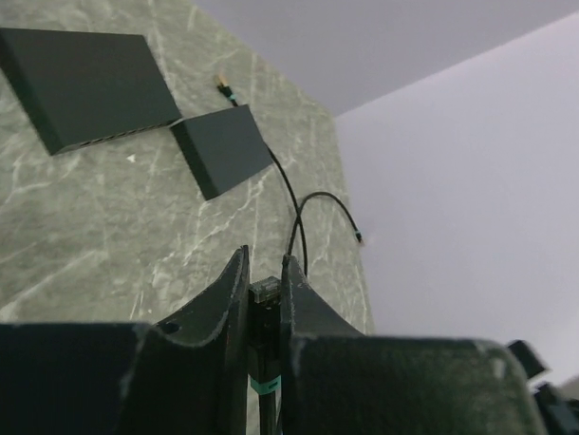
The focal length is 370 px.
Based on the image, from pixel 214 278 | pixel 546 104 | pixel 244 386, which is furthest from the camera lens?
pixel 546 104

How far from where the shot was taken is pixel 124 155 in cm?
38.2

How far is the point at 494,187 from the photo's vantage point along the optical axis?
766 mm

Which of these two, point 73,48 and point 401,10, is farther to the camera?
point 401,10

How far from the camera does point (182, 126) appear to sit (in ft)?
1.44

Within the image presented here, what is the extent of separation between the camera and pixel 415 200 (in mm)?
847

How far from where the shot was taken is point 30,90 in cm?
29.4

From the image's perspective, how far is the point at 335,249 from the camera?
76.2 centimetres

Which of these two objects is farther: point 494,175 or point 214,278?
point 494,175

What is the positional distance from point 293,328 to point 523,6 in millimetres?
873

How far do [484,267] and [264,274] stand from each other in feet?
1.60

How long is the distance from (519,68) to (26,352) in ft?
3.12

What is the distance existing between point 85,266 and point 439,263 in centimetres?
69.8

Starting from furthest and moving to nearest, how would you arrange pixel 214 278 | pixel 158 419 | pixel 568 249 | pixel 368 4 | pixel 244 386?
pixel 568 249 > pixel 368 4 > pixel 214 278 > pixel 244 386 > pixel 158 419

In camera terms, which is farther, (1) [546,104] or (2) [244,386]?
(1) [546,104]

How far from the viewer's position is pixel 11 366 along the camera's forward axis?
0.03 m

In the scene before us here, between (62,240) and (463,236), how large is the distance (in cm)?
73.5

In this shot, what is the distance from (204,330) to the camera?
2.93 inches

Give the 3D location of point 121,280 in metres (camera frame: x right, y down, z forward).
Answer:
(-0.156, 0.059, 0.344)

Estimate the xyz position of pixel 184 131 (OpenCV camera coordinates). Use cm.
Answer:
(-12.5, -10.2, 44.0)

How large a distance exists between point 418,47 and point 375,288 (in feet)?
1.74

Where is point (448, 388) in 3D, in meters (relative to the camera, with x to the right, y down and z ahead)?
(0.013, 0.014, 0.030)

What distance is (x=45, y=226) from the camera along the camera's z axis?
29.7cm
